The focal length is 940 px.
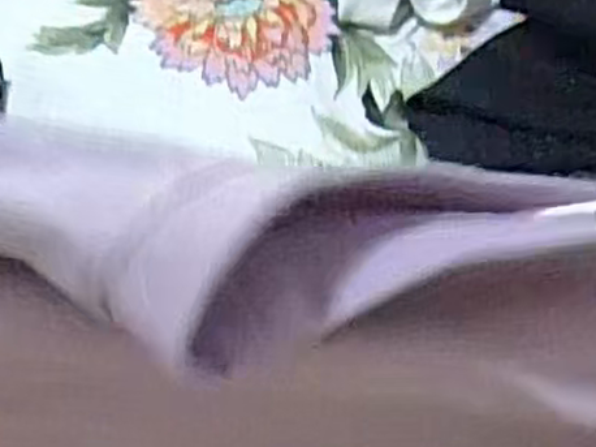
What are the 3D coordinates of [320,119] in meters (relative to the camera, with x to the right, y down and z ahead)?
(0.016, -0.073, 0.653)

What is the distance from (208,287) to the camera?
0.533ft

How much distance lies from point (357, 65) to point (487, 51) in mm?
95

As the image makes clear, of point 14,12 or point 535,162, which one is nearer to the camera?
point 535,162

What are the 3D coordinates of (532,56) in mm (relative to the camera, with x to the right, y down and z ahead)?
(167, -119, 653)

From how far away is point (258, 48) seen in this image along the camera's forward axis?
688 mm

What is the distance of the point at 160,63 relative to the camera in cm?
69.1

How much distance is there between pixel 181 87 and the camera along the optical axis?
68.1cm

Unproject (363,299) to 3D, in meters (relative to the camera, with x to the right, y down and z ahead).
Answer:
(0.013, 0.015, 0.182)

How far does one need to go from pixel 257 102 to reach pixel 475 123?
0.509 ft

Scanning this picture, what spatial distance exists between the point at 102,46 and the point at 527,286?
1.800 ft

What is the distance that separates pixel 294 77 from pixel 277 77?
0.040 ft

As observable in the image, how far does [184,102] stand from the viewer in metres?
0.68

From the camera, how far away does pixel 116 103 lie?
2.238 feet

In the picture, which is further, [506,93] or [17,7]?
[17,7]

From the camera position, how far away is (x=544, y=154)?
0.63m

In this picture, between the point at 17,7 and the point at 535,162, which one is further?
the point at 17,7

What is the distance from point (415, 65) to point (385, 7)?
49 millimetres

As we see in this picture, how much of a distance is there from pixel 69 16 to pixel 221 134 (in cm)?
15.7

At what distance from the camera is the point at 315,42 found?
26.95 inches

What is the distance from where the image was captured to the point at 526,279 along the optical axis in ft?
0.68
